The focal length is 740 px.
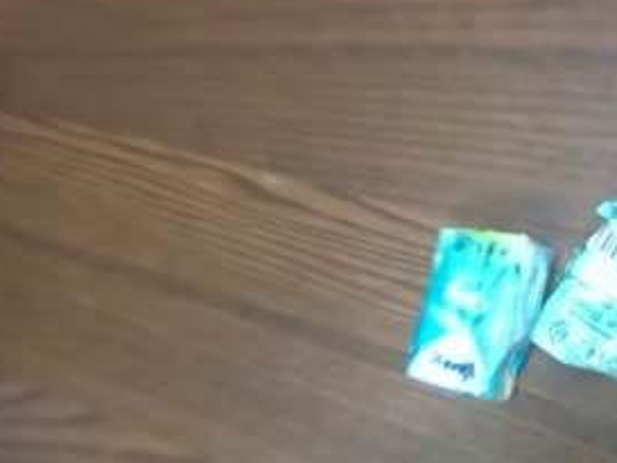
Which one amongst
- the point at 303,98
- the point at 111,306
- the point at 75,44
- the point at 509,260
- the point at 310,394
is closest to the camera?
the point at 509,260

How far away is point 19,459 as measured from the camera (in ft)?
1.497

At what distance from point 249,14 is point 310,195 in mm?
114

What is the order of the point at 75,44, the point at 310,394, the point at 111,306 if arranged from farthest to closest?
the point at 75,44 → the point at 111,306 → the point at 310,394

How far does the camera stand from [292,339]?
15.64 inches

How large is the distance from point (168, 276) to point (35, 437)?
136 mm

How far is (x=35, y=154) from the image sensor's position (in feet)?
1.582

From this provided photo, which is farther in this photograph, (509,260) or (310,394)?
(310,394)

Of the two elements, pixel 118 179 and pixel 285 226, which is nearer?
pixel 285 226

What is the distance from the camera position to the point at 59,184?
18.55 inches

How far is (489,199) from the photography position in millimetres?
367

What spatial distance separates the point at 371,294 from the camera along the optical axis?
384mm

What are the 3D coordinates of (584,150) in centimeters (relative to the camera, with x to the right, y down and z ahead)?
(13.4, -3.9, 35.4)

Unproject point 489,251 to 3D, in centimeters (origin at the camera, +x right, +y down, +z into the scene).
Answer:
(8.3, 0.9, 33.2)

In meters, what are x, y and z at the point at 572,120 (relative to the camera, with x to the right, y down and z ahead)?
(0.129, -0.054, 0.357)

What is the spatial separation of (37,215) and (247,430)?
19.7cm

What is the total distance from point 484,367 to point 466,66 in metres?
0.157

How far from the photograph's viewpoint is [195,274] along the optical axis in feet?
1.396

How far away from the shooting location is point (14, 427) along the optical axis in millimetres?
460

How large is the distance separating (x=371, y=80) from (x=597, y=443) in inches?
8.58

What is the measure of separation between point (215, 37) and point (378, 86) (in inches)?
4.21

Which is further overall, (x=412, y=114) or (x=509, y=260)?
(x=412, y=114)

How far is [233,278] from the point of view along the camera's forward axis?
0.416m
